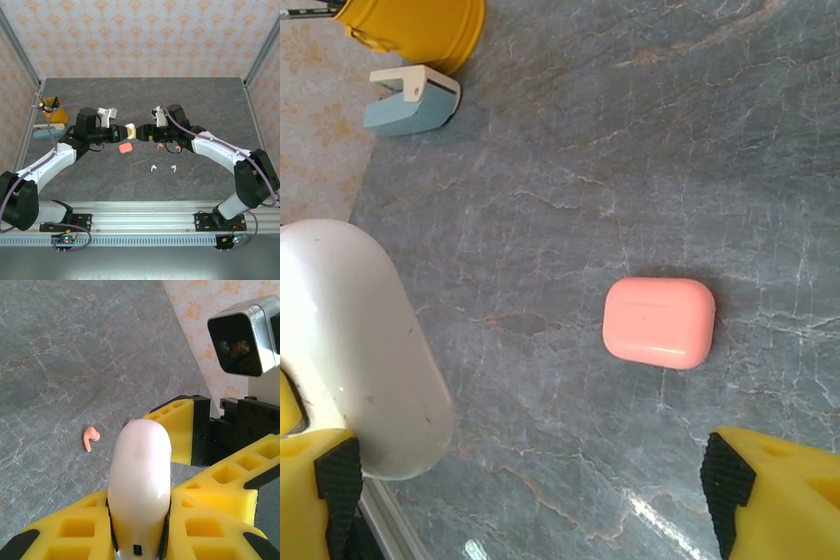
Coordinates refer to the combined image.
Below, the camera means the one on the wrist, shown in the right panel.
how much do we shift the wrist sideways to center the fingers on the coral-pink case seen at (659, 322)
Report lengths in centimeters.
It's 6.3 centimeters to the right.
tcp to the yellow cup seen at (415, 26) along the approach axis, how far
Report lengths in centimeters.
The yellow cup seen at (415, 26): 39.6 centimeters.
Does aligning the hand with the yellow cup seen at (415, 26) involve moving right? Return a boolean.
False
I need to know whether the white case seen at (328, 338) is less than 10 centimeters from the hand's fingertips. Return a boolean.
True
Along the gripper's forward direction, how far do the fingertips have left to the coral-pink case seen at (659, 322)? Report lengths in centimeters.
Roughly 12.4 centimeters.
